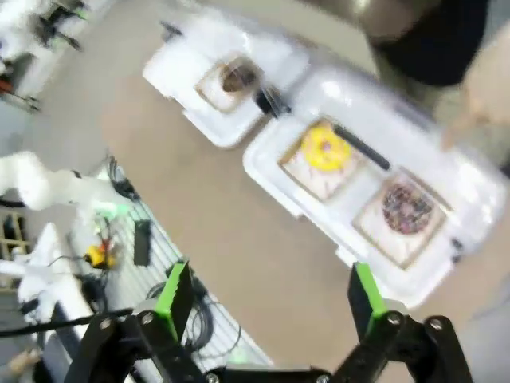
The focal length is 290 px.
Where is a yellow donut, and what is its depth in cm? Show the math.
Position in the image: (327, 152)
Edges: (307, 133), (342, 167)
Apparent span = sqrt((342 - 307)^2 + (167 - 133)^2) = 49 px
Physical span ≈ 9.5 cm
Distance = focal length * physical span / apparent span = 290 * 9.5 / 49 = 56.2 cm
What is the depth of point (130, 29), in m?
2.463
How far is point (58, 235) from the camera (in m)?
1.032
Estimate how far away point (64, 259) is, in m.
0.961
